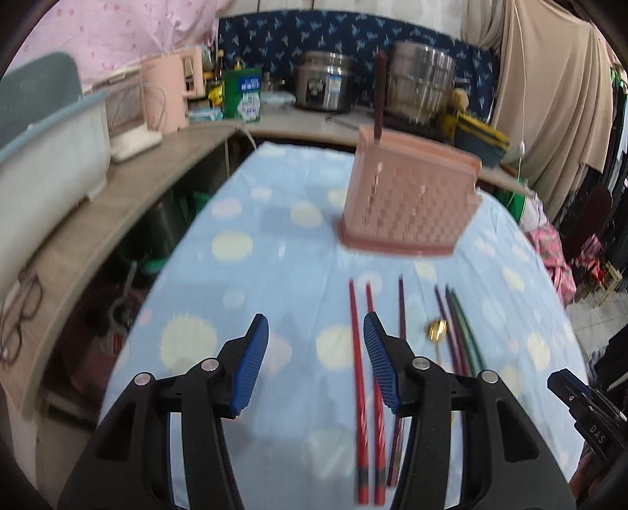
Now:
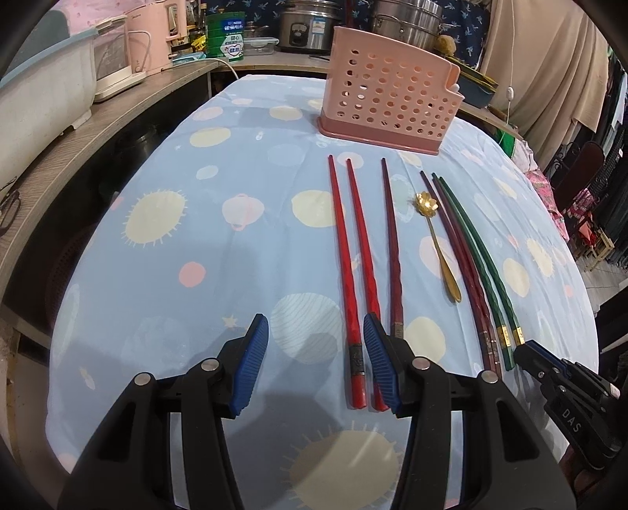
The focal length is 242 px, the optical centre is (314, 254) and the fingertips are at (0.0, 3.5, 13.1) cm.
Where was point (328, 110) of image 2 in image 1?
[350, 224]
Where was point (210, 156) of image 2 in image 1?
[233, 275]
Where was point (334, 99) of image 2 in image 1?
[357, 215]
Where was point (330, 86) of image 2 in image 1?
[353, 202]
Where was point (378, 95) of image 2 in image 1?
[400, 210]
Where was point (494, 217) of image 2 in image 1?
[498, 323]
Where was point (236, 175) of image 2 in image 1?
[262, 305]
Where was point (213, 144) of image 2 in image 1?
[236, 258]
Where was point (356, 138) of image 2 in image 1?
[375, 248]
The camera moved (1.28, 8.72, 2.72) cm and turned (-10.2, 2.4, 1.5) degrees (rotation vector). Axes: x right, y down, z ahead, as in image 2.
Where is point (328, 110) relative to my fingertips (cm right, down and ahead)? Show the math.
Same point in image 1: (350, 224)
Lens distortion: too large to triangulate
Estimated depth ≈ 26.0 cm
Right of the camera ≈ 1.7 cm
Down from the camera ≈ -17.8 cm
Offset = (right, down, depth) - fingertips = (1.7, -17.8, 26.0) - (0.0, 3.5, 13.1) = (1.7, -21.3, 12.9) cm
Is that point where the fingertips would close? no
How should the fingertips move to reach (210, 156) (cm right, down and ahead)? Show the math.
Same point in image 1: (233, 275)
Lens distortion: too large to triangulate
Estimated depth ≈ 23.2 cm
Right of the camera ≈ -11.5 cm
Down from the camera ≈ -10.8 cm
Offset = (right, down, depth) - fingertips = (-11.5, -10.8, 23.2) - (0.0, 3.5, 13.1) = (-11.5, -14.3, 10.1) cm
Is that point where the fingertips would close? no
